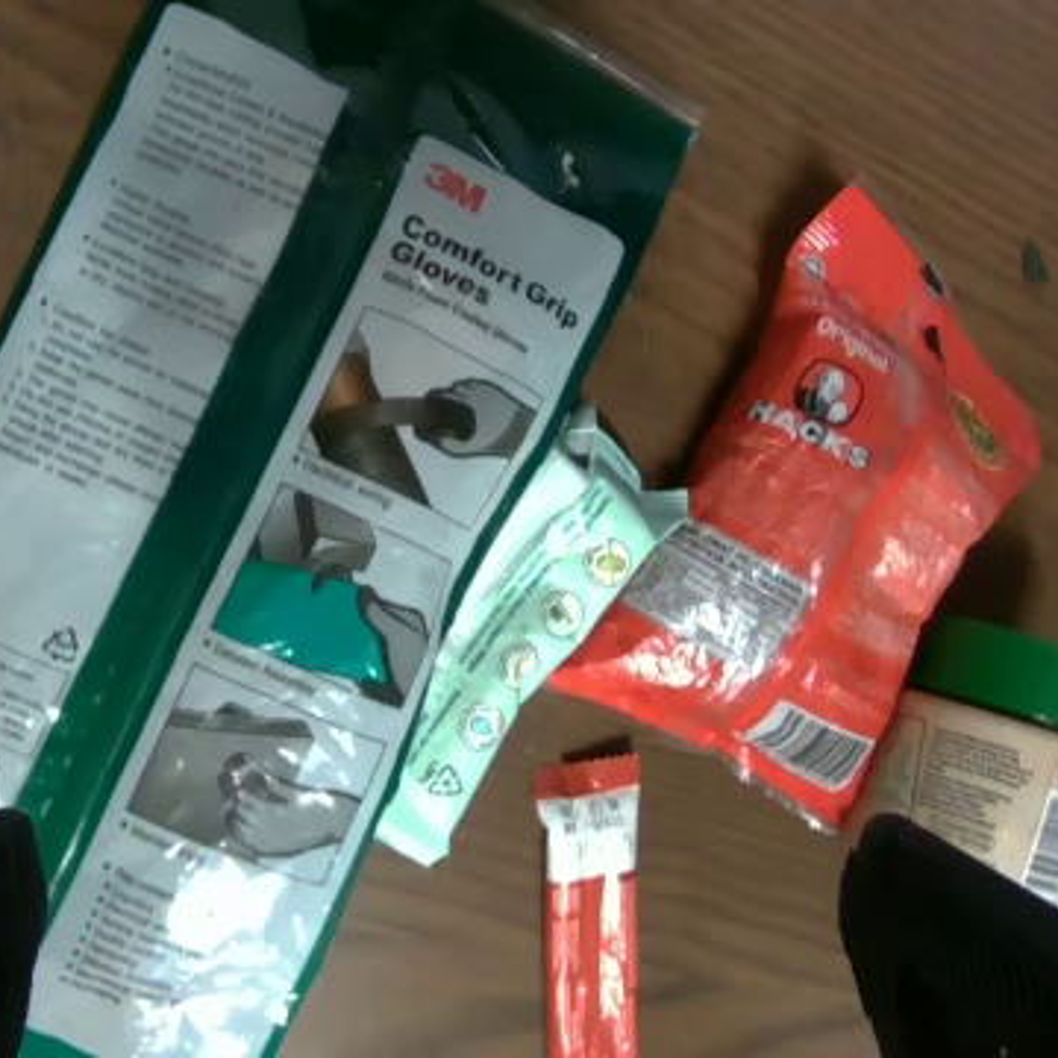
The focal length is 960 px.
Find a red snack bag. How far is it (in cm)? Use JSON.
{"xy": [871, 454], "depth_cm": 26.2}
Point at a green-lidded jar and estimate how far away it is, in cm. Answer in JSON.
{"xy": [1000, 765], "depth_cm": 26.4}
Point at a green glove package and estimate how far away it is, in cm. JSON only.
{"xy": [348, 233], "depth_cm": 23.2}
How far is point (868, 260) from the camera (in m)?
0.27
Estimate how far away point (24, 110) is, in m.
0.23
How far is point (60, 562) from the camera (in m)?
0.23
